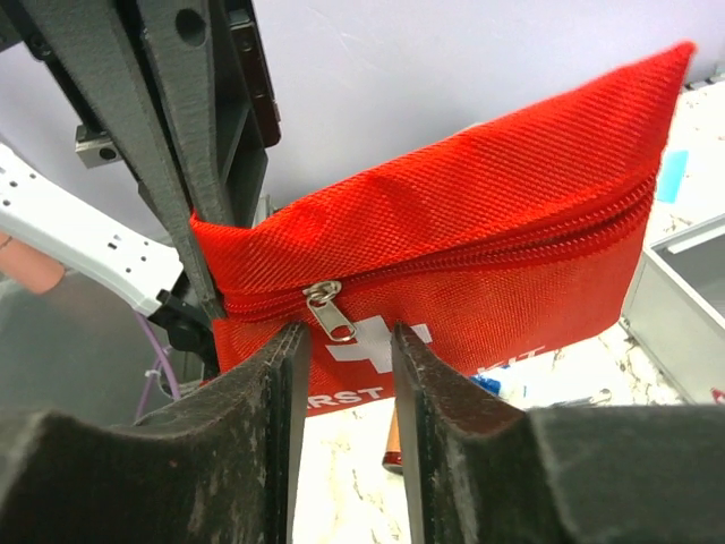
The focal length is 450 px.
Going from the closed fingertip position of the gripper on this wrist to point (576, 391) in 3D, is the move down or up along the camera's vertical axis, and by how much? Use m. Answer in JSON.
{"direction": "down", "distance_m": 0.094}

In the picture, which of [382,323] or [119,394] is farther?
[119,394]

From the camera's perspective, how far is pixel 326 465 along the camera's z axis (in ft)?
1.47

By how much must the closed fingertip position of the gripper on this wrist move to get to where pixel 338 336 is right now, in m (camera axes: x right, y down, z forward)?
(-0.003, 0.000, -0.009)

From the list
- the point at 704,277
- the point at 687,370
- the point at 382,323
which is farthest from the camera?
the point at 704,277

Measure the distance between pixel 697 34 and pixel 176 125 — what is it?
2.671 feet

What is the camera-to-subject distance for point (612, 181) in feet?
0.36

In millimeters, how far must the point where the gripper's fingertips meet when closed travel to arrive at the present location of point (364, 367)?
13

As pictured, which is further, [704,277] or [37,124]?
[37,124]

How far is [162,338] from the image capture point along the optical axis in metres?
0.61

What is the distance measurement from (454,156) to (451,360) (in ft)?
0.25

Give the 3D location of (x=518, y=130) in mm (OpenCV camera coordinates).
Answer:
(35, -33, 101)

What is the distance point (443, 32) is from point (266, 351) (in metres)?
0.60

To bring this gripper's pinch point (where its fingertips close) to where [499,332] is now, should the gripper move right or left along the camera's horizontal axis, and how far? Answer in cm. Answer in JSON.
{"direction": "right", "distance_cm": 4.9}

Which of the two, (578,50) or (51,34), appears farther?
(578,50)

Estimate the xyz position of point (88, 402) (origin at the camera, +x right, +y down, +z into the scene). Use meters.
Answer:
(-0.364, 0.168, 0.578)

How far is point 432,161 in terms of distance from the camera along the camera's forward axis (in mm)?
105

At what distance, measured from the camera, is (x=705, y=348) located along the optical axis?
343 mm

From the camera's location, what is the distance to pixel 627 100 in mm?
100

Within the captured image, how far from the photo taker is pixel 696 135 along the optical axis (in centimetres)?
59.3

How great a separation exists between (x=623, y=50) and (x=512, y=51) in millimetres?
174

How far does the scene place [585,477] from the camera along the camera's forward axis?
1.16 inches

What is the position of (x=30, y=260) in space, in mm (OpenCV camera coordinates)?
(-533, -24, 696)

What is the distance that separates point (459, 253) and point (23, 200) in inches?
16.56

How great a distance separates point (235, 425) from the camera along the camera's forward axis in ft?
0.22

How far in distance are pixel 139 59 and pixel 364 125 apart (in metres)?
0.58

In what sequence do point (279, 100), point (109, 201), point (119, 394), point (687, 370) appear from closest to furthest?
point (687, 370)
point (119, 394)
point (279, 100)
point (109, 201)
